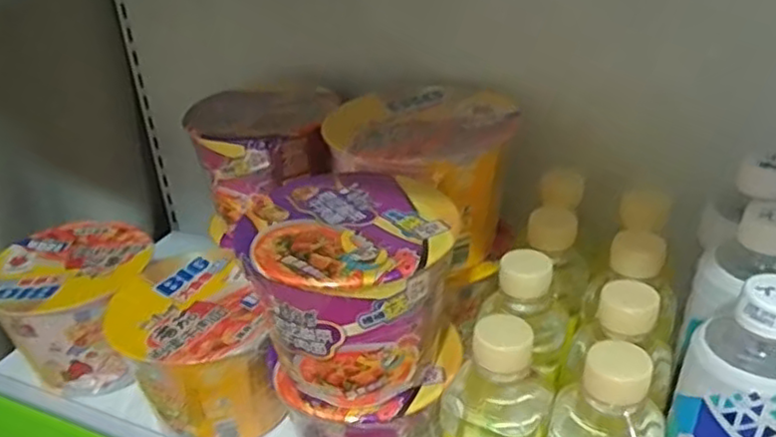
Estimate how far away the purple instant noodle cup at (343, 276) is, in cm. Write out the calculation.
Edges: (345, 173), (345, 408)
True size ≈ 15.2 cm
Size in pixels = 408 − 173 = 235 px
Focal length ≈ 660 px
Distance = focal length × true size ÷ size in pixels = 660 × 15.2 ÷ 235 = 42.7 cm
